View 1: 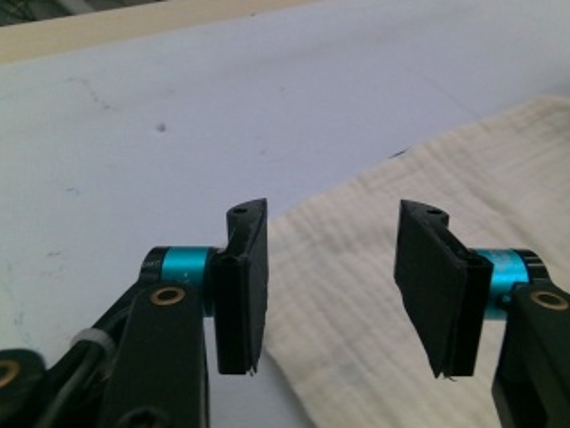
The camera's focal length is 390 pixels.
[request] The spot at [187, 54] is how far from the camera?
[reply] It's about 26.9 centimeters away.
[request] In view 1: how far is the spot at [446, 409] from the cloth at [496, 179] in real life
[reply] approx 14.4 centimeters
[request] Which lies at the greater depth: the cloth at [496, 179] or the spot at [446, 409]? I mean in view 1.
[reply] I'd go with the cloth at [496, 179].
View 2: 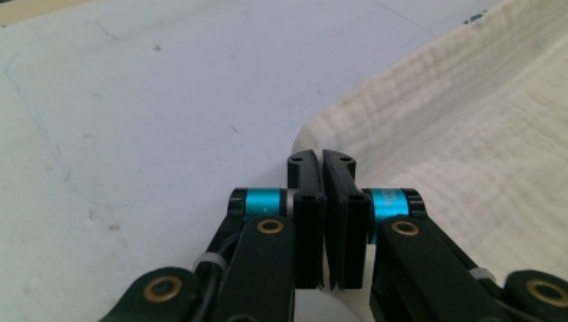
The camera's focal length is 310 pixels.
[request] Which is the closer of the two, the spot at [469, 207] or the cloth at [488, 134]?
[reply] That's the spot at [469, 207].
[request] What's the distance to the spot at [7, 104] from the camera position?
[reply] Looks like 20.2 centimeters.
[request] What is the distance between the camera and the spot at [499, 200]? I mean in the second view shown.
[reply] The spot at [499, 200] sits about 16.8 centimeters away.
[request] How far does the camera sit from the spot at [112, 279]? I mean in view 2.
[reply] Maybe 14.3 centimeters.
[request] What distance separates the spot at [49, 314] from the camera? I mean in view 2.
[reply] Approximately 13.4 centimeters.
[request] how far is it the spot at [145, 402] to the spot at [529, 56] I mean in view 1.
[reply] ~40.7 centimeters
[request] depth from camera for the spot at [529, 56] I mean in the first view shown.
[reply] Approximately 33.7 centimeters.
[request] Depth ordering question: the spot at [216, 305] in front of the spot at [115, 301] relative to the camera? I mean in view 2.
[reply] yes
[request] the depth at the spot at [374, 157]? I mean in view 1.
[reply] The spot at [374, 157] sits about 23.0 centimeters away.
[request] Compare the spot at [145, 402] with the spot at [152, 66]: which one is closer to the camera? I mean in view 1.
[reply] Closer: the spot at [145, 402]
